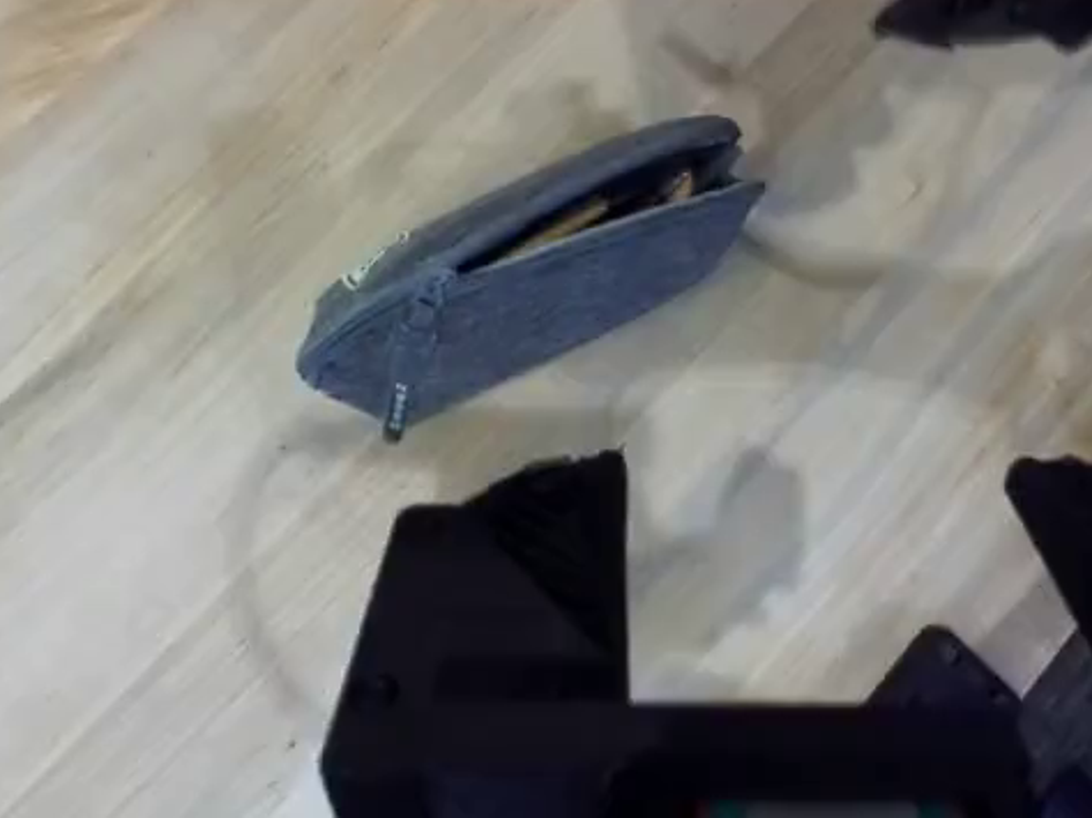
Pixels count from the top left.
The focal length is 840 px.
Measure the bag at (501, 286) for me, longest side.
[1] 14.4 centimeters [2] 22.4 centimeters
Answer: [2]
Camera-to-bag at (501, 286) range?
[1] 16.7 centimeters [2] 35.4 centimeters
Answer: [2]
